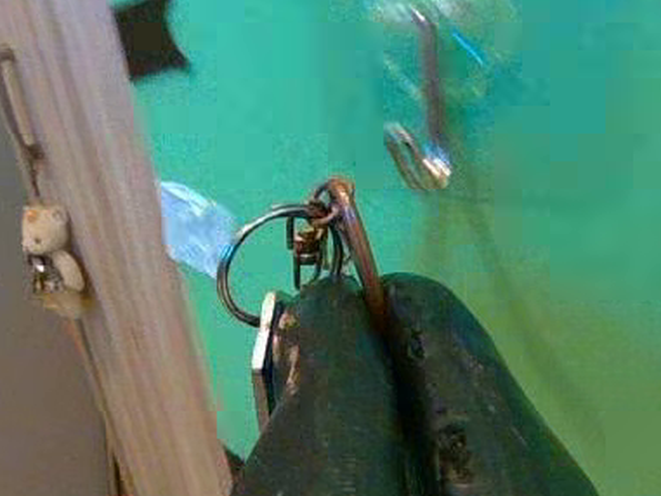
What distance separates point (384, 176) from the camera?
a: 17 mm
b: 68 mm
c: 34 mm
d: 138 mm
d
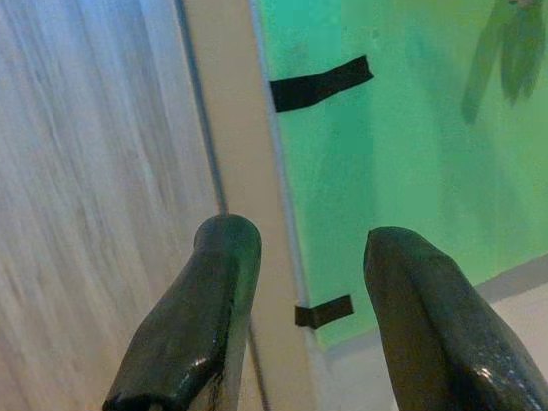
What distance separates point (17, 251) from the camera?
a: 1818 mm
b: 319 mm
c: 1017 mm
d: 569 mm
b
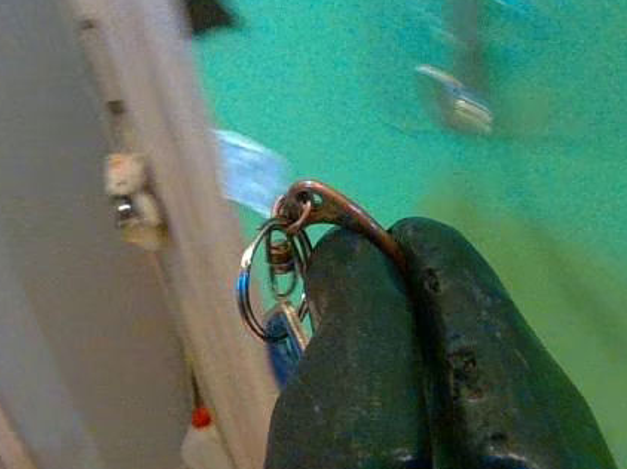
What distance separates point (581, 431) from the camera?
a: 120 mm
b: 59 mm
b
